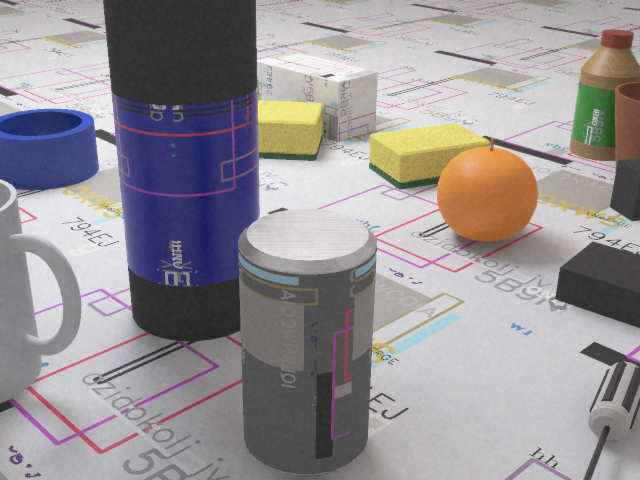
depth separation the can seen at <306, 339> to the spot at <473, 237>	276 mm
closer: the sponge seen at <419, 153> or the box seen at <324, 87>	the sponge
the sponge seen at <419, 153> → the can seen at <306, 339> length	417 mm
